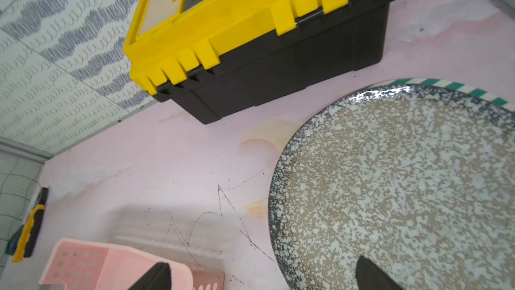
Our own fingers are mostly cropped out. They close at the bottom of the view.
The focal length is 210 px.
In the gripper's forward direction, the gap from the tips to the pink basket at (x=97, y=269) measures 183 mm.
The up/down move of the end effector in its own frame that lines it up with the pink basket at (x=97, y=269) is 252 mm down.
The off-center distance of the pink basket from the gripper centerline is 296 mm to the left.
